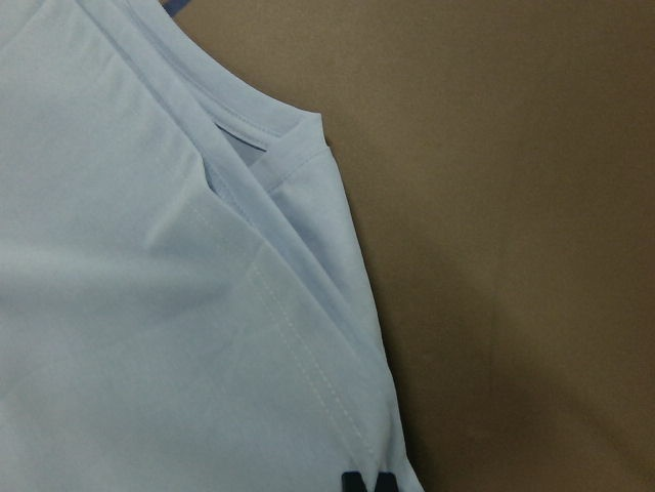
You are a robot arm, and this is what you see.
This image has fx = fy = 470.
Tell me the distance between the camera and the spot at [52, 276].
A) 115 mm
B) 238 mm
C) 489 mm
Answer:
B
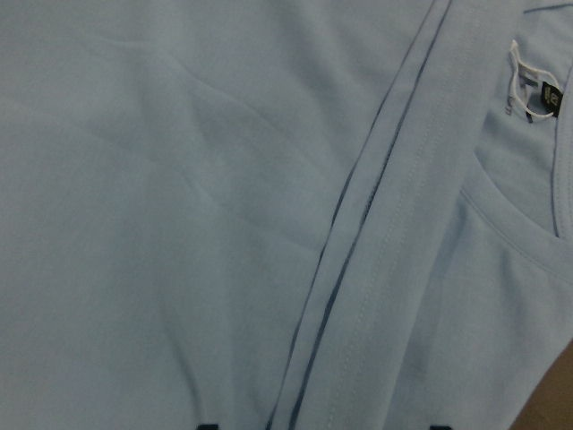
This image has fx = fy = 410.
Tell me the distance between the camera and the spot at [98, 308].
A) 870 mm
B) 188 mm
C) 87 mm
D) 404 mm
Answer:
B
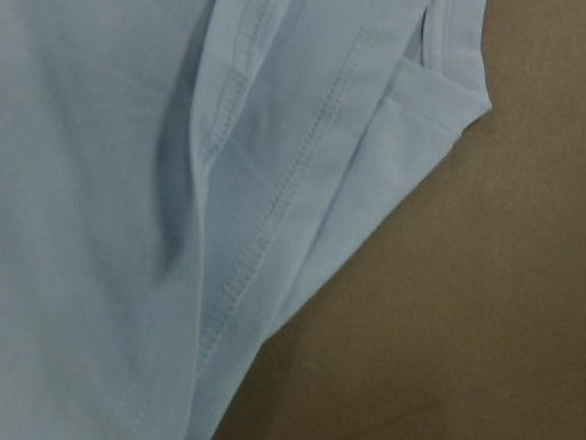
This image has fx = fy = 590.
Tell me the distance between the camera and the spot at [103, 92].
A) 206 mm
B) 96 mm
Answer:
A
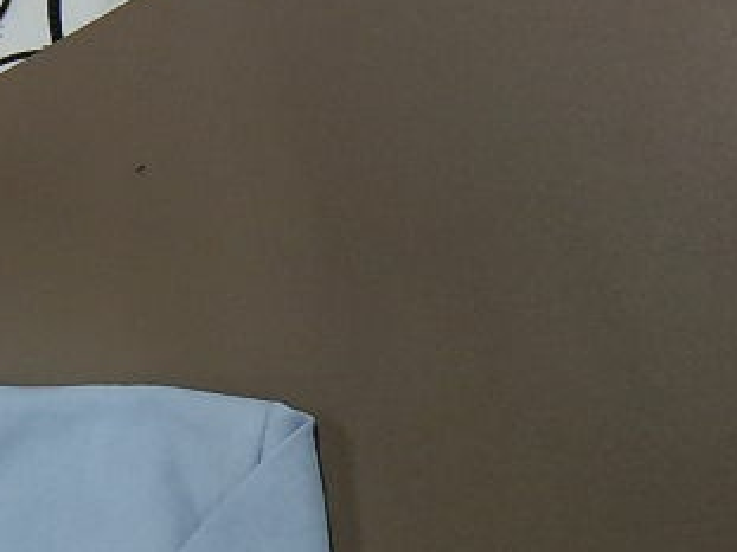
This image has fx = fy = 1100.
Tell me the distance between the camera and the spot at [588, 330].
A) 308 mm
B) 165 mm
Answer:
A
